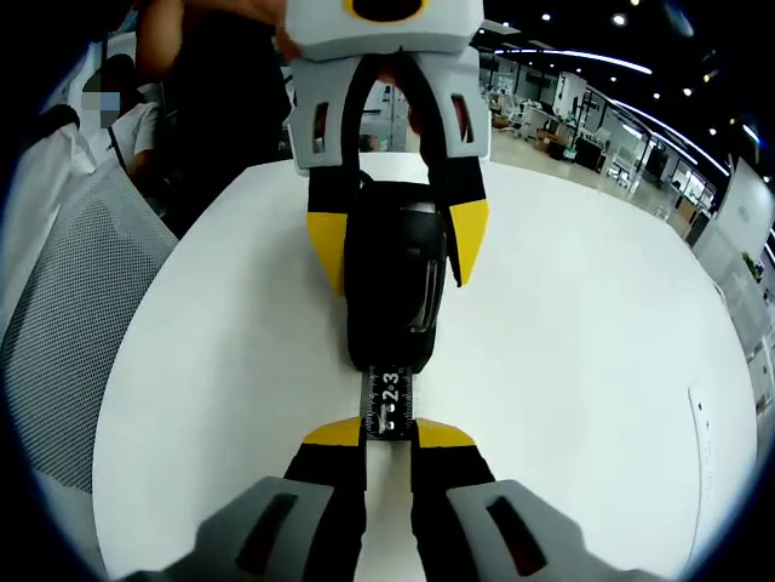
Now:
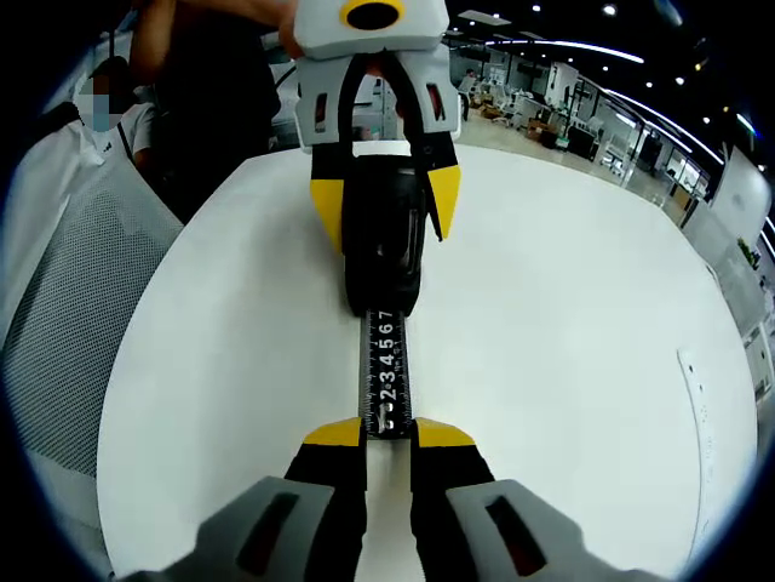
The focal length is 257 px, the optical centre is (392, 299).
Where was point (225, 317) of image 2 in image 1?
[219, 349]
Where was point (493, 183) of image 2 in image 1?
[507, 203]
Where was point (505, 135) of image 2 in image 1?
[513, 145]
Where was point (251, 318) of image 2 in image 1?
[246, 353]
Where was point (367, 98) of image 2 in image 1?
[376, 105]
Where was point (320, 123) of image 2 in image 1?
[319, 139]
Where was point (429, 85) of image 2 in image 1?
[454, 97]
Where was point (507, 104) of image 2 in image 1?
[516, 114]
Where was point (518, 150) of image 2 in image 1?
[527, 163]
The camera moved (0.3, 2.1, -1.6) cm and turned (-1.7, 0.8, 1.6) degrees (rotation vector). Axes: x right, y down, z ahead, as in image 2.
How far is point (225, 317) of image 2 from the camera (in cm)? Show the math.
Match in image 1: (219, 349)
Lens distortion: too large to triangulate
Depth ≈ 16.4 cm
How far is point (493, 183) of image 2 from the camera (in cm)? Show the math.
Match in image 1: (507, 203)
Lens distortion: too large to triangulate
Depth ≈ 30.6 cm
